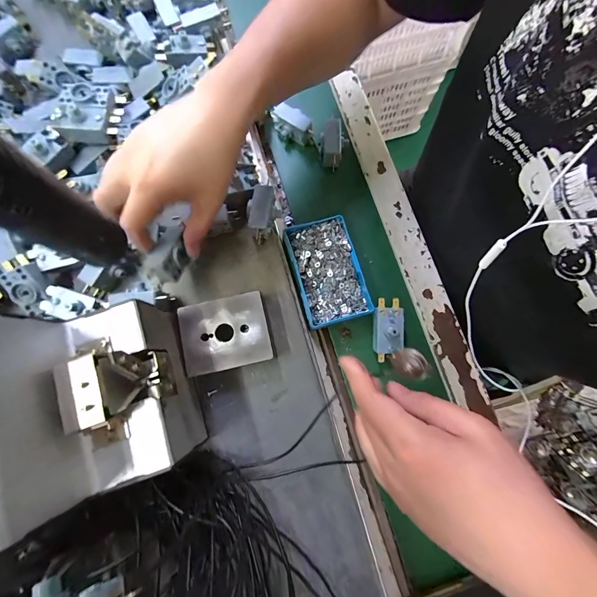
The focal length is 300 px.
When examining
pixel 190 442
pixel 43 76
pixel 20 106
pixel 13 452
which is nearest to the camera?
pixel 13 452

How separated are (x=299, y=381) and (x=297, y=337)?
4.3cm

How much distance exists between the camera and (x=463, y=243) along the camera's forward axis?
33.5 cm

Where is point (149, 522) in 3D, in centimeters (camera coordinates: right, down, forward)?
(-11.8, 17.7, 23.9)

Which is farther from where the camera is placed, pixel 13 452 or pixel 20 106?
pixel 20 106

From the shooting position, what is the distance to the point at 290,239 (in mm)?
336

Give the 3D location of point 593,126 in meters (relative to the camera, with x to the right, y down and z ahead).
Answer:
(0.178, -0.103, 0.182)

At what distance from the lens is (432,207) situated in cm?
33.2

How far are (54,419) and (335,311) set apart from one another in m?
0.25

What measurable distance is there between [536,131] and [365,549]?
36.0cm

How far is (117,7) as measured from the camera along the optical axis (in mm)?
367

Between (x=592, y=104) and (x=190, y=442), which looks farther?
(x=190, y=442)

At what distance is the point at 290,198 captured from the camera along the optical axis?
38.4 centimetres

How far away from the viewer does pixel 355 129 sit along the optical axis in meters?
0.38

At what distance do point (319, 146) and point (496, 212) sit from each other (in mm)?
212

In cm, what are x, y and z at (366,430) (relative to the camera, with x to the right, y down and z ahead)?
(4.3, 8.4, 19.2)

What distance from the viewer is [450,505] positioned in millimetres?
159

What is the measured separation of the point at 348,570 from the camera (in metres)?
0.26

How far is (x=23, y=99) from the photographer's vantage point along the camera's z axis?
356mm

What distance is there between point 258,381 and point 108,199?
7.89 inches

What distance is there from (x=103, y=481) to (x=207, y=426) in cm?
9.3

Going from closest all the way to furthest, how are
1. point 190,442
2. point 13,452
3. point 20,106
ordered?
point 13,452 < point 190,442 < point 20,106

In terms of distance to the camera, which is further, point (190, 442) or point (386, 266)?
point (386, 266)
